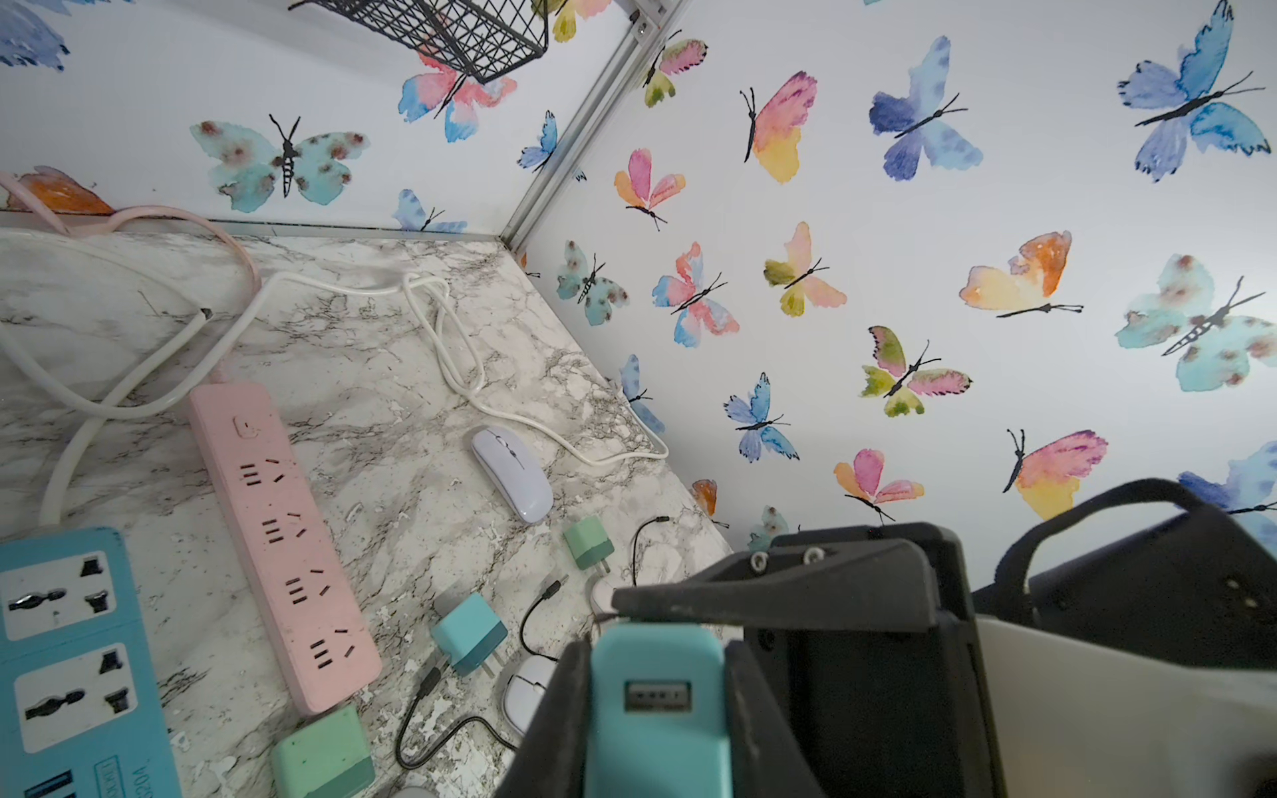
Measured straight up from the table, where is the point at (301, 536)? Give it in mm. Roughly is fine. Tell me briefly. The point at (301, 536) is 26 mm above the table.
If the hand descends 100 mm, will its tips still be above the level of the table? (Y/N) Y
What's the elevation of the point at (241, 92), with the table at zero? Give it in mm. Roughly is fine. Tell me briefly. Measured up from the table, the point at (241, 92) is at 112 mm.
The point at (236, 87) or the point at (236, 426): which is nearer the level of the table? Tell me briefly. The one that's lower is the point at (236, 426).
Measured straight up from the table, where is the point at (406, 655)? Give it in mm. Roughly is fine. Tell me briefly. Relative to the table, the height of the point at (406, 655) is 0 mm.
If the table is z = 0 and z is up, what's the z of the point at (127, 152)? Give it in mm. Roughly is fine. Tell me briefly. The point at (127, 152) is 43 mm above the table.
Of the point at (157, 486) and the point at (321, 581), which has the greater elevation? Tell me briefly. Of the point at (157, 486) and the point at (321, 581), the point at (321, 581) is higher.
